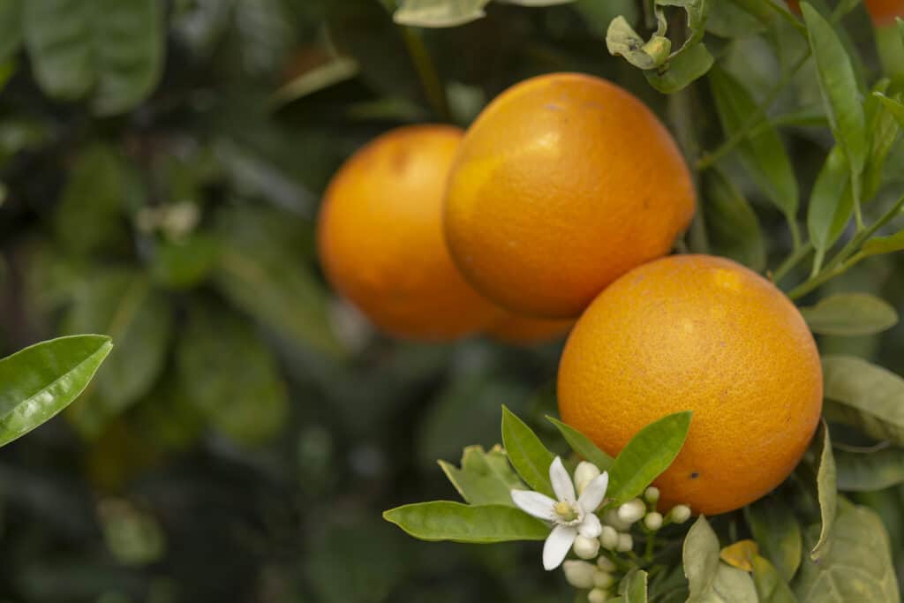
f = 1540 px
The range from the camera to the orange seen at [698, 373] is 418 millimetres.
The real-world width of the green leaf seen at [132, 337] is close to 42 millimetres.
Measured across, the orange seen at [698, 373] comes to 71 millimetres.
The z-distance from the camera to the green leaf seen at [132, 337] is 623 millimetres.
